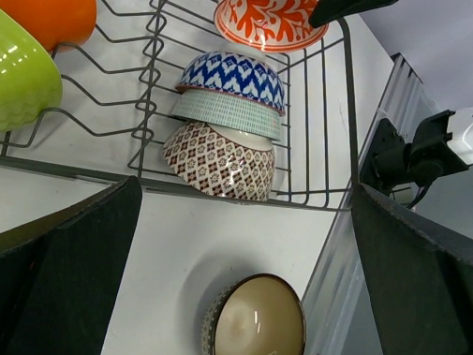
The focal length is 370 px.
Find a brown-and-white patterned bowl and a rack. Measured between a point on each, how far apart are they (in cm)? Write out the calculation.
Brown-and-white patterned bowl: pixel (225, 162), depth ≈ 31.6 cm
Rack: pixel (112, 125), depth ≈ 36.4 cm
Offset in the image plane ≈ 12.2 cm
Depth offset = 36.4 - 31.6 = 4.8 cm
Total distance = √(offset in the image plane² + depth offset²) = √(12.2² + 4.8²) = 13.1 cm
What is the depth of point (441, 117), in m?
0.53
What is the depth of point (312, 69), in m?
0.58
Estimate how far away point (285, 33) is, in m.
0.37
